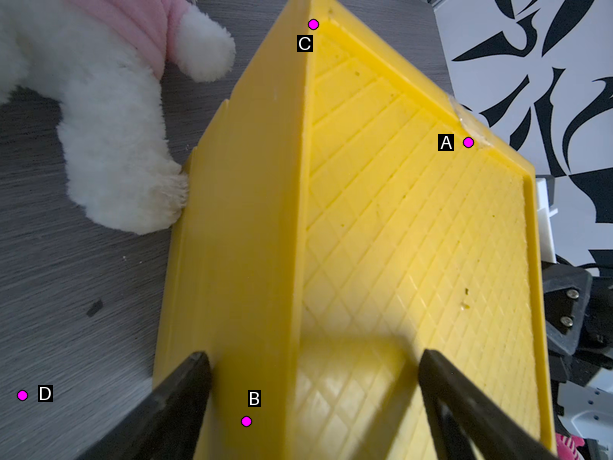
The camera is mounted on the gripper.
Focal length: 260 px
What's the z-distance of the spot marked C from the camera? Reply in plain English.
Relative to the camera, the spot marked C sits at a depth of 8.3cm.
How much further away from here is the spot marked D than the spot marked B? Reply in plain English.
Behind the spot marked B, at a greater camera distance, sits the spot marked D, by 11.1cm.
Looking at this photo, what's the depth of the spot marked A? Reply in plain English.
The camera is separated from the spot marked A by 14.1cm.
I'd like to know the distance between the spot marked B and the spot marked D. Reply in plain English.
The distance separating the spot marked B and the spot marked D is roughly 22.3cm.
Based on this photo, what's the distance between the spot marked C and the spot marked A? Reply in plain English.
Going straight from the spot marked C to the spot marked A covers 10.7cm.
